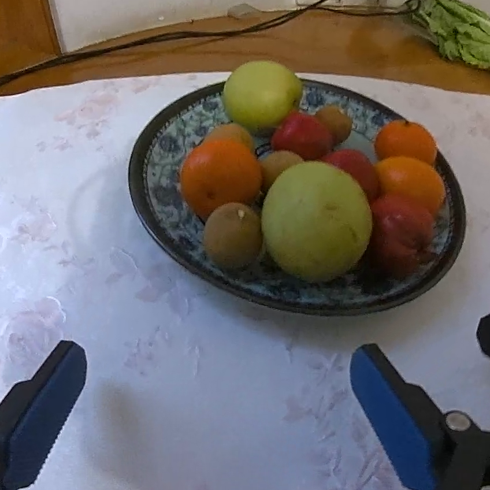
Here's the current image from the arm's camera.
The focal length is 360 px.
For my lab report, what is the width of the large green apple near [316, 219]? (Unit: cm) ~4 cm
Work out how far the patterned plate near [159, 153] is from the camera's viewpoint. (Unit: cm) ~18 cm
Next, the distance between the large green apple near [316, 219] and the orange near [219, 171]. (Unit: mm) ~46 mm
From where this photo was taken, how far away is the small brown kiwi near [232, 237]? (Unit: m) ~0.13 m
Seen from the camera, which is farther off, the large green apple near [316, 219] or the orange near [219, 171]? the orange
